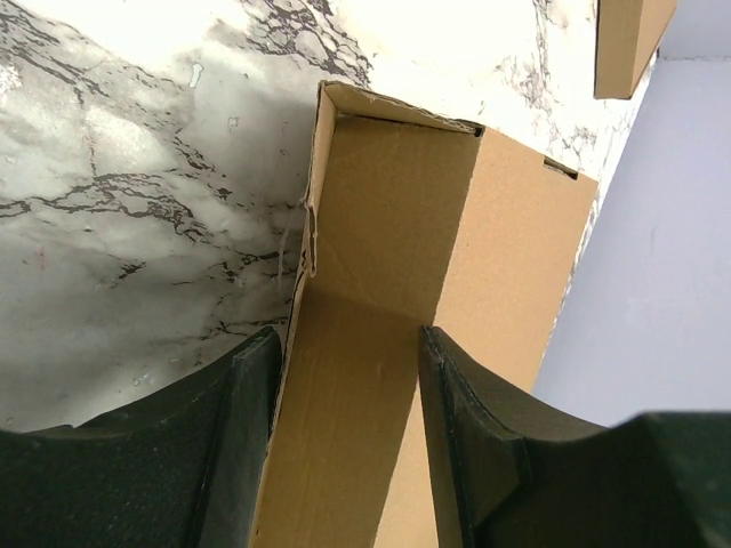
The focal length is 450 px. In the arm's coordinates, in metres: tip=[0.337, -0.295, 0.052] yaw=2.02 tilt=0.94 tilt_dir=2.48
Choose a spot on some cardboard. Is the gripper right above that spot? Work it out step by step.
Cardboard: pixel (442, 223)
Going straight down, the gripper lands at: (297, 311)
Gap right in the picture ≈ 0.028 m
Gap up in the picture ≈ 0.035 m
Picture right, in the arm's axes = (cos(yaw), sin(yaw)) = (cos(2.02), sin(2.02)) = (-0.434, 0.901)
Picture up, in the arm's axes = (-sin(yaw), cos(yaw)) = (-0.901, -0.434)
Move = gap right × picture right + gap up × picture up = 0.028 × (-0.434, 0.901) + 0.035 × (-0.901, -0.434) = (-0.044, 0.010) m
Target = tip + move = (0.337, -0.295) + (-0.044, 0.010) = (0.293, -0.285) m
Length of the move = √((-0.044)² + 0.010²) = 0.045 m
Lined up (within 0.02 m)? 0.045 ≥ 0.02, so no
